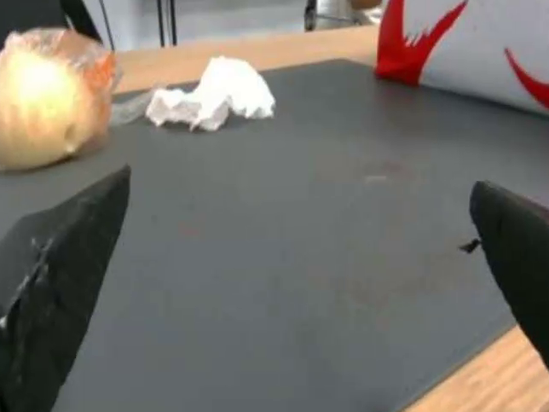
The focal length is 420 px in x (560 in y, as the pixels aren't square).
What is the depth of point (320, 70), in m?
0.530
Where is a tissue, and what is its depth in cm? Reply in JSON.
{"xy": [231, 86], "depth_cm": 36.4}
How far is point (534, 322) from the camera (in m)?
0.093
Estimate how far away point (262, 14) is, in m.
3.220
